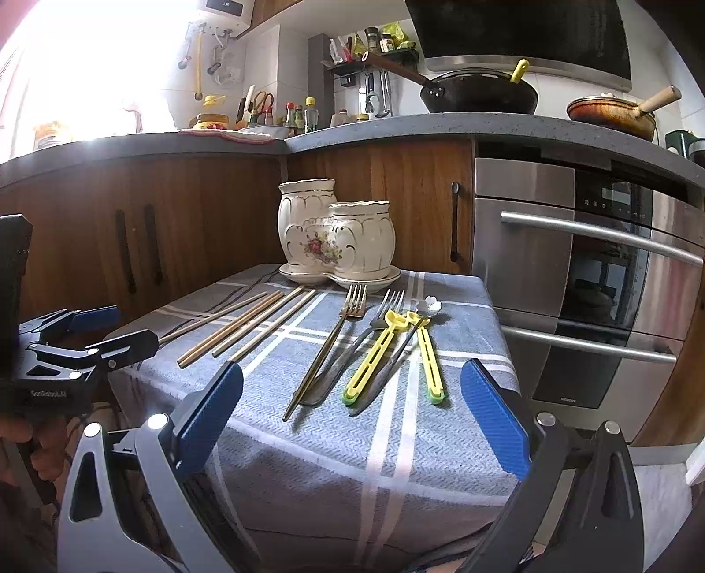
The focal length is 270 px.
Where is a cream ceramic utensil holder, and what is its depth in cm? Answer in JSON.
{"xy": [363, 229], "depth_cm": 31.9}
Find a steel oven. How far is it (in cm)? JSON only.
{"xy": [559, 221], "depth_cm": 33.9}
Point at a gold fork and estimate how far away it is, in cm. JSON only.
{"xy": [353, 307], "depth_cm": 31.7}
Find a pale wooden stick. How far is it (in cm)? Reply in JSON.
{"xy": [294, 309], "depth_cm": 31.6}
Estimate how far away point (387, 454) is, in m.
0.12
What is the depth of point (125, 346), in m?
0.12
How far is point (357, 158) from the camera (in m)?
0.55
